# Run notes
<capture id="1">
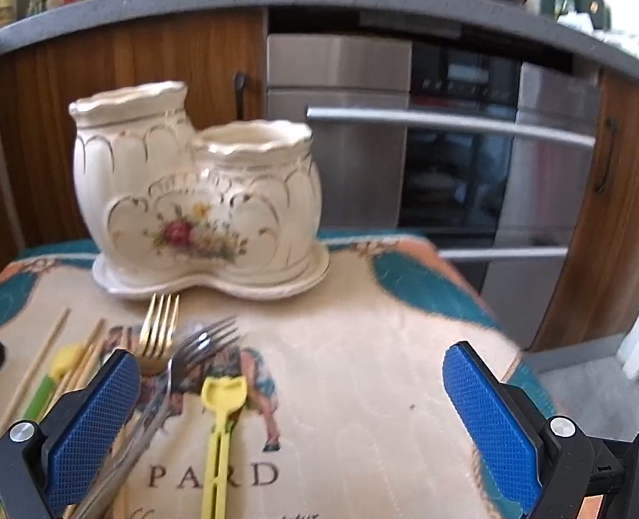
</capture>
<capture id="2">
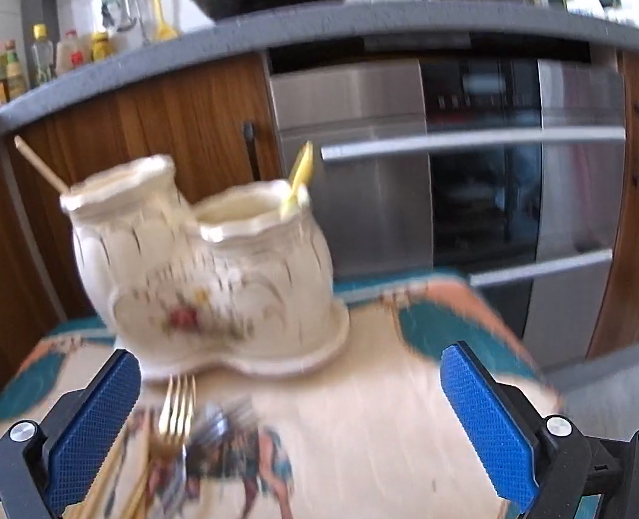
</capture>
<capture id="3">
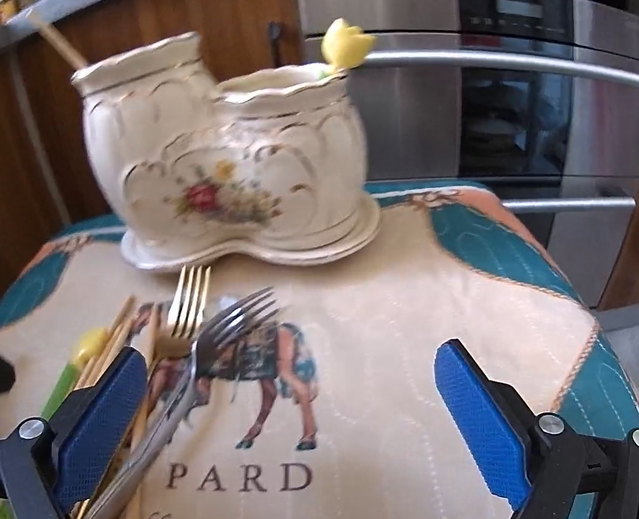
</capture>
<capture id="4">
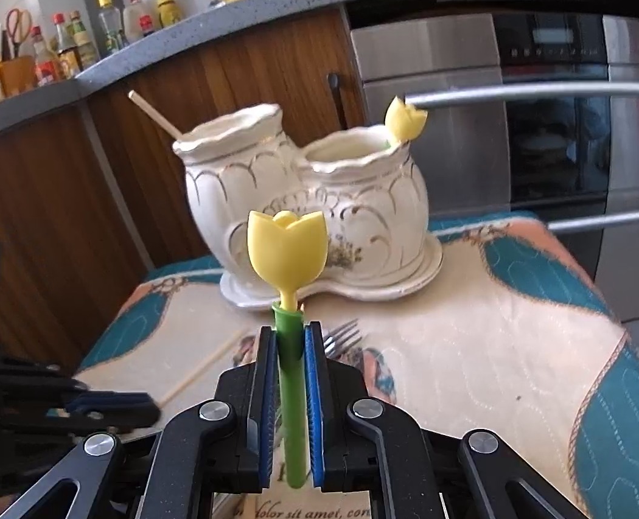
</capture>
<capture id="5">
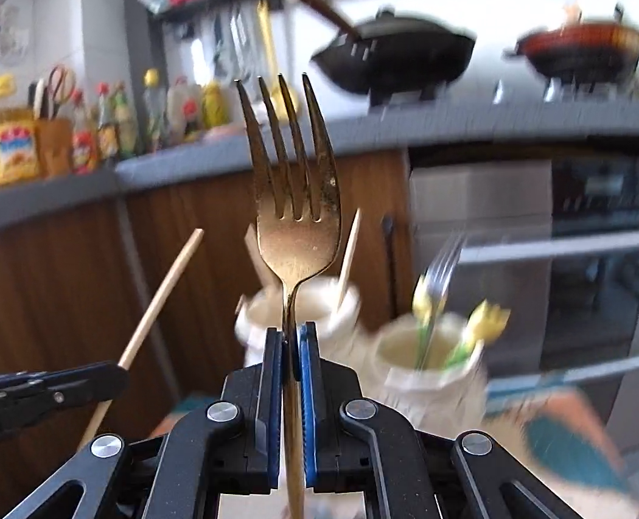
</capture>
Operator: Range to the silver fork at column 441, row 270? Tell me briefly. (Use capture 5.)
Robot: I'd say 10.5 inches.
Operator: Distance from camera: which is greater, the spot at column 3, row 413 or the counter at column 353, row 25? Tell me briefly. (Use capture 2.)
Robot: The more distant is the counter at column 353, row 25.
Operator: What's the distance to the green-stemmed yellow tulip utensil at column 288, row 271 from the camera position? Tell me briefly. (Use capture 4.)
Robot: Around 4.4 inches.
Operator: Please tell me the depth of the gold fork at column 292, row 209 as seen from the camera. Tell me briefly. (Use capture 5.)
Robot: Somewhere near 5.4 inches.
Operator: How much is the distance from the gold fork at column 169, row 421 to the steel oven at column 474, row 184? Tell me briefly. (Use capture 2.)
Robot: They're about 19.2 inches apart.
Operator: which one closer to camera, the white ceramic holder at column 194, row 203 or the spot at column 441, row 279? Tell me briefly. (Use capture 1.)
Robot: Looks like the white ceramic holder at column 194, row 203.
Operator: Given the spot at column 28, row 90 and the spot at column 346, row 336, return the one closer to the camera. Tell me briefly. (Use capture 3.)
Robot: The spot at column 346, row 336, by the look of it.
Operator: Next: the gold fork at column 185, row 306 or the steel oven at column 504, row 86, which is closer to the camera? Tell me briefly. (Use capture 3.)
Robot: The gold fork, I think.
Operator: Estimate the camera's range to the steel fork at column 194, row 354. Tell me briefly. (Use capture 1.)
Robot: 8.5 inches, roughly.
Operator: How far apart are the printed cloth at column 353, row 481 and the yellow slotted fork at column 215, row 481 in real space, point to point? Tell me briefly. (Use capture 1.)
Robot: It's about 2.4 inches.
